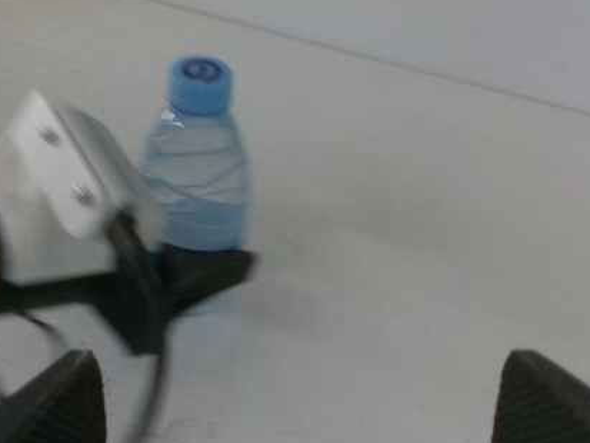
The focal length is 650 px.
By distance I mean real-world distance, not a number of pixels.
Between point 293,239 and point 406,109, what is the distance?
0.17 meters

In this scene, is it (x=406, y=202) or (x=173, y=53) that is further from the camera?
(x=173, y=53)

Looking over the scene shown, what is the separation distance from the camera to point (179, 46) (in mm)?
603

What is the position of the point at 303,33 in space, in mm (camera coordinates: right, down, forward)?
(8, -175, 606)

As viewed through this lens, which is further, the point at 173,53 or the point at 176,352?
the point at 173,53

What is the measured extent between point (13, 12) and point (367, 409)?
1.665ft

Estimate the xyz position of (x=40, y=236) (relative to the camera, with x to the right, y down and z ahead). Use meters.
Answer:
(-0.119, 0.007, 0.297)

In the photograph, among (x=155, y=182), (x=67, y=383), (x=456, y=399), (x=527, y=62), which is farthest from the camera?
(x=527, y=62)

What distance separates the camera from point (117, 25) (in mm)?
618

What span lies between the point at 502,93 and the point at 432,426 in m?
0.31

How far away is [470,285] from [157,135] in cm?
24.3

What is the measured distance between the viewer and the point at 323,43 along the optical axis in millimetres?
605

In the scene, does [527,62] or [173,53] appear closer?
[527,62]

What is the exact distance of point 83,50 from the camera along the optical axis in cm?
59.6

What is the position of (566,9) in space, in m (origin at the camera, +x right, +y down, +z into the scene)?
(0.196, -0.154, 0.482)

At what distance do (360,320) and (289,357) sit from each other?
0.181 ft

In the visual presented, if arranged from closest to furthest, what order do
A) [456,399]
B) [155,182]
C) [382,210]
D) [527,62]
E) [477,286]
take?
[155,182] → [456,399] → [477,286] → [382,210] → [527,62]

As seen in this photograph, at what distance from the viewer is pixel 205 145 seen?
321mm

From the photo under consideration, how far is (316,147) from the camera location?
52.9 cm

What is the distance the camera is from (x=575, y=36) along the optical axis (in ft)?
1.62

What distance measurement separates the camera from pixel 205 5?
0.63 metres

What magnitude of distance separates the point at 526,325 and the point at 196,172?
245mm

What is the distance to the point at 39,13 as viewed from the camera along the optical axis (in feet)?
2.05
